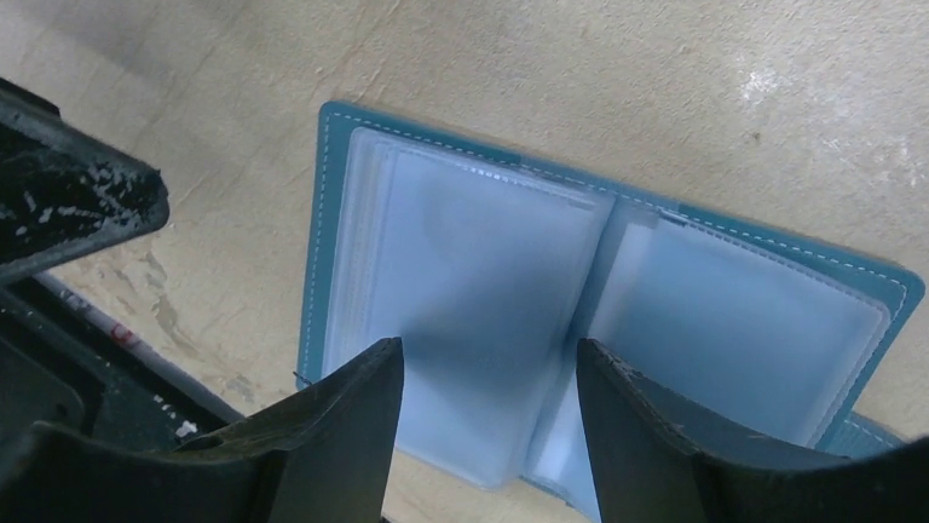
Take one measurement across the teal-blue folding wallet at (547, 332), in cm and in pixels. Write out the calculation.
Physical span: about 17.6 cm
Endpoints: (309, 262), (893, 436)
Span in pixels = sqrt((893 - 309)^2 + (436 - 262)^2) = 609 px
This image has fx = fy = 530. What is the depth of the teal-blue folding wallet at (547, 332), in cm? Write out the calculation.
Distance = focal length * physical span / span in pixels = 530 * 17.6 / 609 = 15.3 cm
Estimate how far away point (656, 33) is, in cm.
12.2
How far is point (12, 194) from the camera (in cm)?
8.4
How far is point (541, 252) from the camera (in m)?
0.14
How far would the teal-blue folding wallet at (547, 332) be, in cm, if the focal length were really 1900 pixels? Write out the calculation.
Distance = focal length * physical span / span in pixels = 1900 * 17.6 / 609 = 54.9 cm
